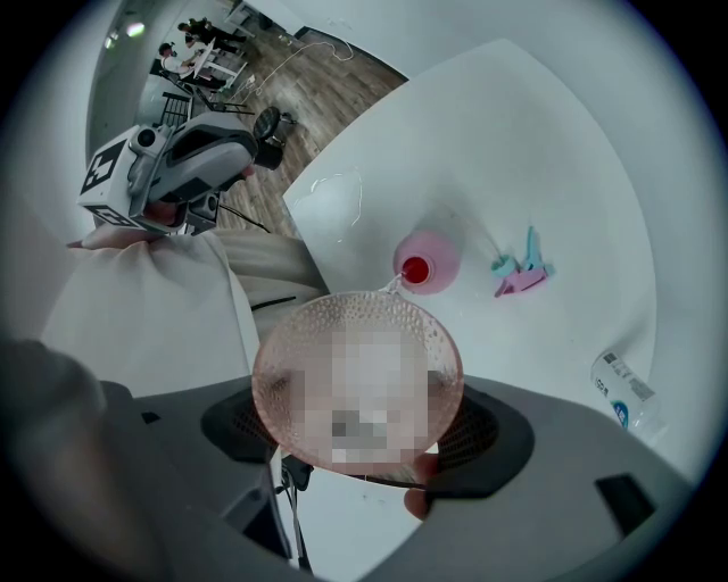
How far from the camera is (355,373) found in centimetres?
8.3

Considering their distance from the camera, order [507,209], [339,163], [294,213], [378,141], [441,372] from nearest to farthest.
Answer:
1. [441,372]
2. [507,209]
3. [378,141]
4. [339,163]
5. [294,213]

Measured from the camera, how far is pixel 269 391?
6.1 cm

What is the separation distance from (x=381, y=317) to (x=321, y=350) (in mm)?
35

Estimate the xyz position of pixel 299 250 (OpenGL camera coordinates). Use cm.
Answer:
(-12.8, 8.2, -35.3)

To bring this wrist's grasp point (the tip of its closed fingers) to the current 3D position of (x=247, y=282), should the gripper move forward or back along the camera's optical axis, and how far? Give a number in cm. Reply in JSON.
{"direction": "forward", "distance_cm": 13.9}

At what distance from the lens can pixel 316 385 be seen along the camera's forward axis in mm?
77

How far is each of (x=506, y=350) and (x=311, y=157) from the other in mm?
1650

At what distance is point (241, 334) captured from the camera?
19.9cm

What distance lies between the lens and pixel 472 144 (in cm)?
18.0

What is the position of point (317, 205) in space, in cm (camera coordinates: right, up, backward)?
(-8.3, 16.8, -32.0)

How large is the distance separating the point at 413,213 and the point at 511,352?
27.4 centimetres

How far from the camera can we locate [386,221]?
0.27 metres

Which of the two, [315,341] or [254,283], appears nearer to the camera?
[315,341]

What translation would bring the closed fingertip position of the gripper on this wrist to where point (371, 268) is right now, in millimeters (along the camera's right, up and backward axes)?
(28, 89, -194)

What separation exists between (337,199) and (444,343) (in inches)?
12.23

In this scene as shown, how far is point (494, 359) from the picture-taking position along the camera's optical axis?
23.0 centimetres

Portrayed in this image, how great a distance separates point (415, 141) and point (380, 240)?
0.568 ft

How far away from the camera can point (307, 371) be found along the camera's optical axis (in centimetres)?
7.7

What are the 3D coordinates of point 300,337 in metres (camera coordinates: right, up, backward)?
(-0.028, -0.023, -0.079)

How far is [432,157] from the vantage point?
8.35 inches

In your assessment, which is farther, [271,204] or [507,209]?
[271,204]

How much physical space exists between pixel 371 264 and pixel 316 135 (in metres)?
1.52

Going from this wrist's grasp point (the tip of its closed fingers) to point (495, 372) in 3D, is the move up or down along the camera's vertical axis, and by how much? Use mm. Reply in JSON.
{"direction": "down", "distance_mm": 88}

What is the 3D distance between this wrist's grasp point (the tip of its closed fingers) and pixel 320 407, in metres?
0.03

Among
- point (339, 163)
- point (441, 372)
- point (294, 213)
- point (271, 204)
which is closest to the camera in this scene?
point (441, 372)

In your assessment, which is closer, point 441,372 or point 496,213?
point 441,372
